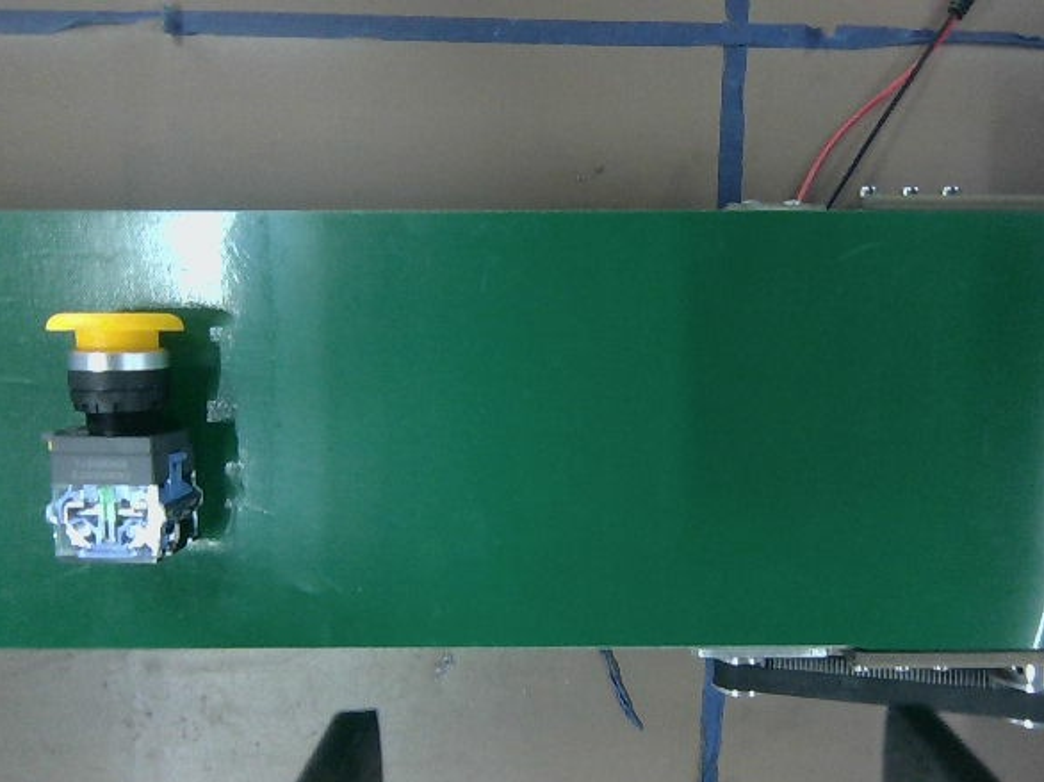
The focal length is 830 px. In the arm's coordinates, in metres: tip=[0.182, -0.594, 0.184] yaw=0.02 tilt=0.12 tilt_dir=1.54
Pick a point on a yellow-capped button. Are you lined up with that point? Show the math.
Yellow-capped button: at (102, 330)
Where the gripper would land: (600, 598)
Gap right in the image ≈ -0.160 m
Gap up in the image ≈ 0.093 m
Image right, in the arm's axes = (cos(yaw), sin(yaw)) = (cos(0.02), sin(0.02)) = (1.000, 0.020)
Image up, in the arm's axes = (-sin(yaw), cos(yaw)) = (-0.020, 1.000)
Move = gap right × image right + gap up × image up = -0.160 × (1.000, 0.020) + 0.093 × (-0.020, 1.000) = (-0.162, 0.090) m
Target = tip + move = (0.182, -0.594) + (-0.162, 0.090) = (0.020, -0.504) m
Distance to move = √((-0.162)² + 0.090²) = 0.185 m
Lined up (within 0.02 m)? 0.185 ≥ 0.02, so no
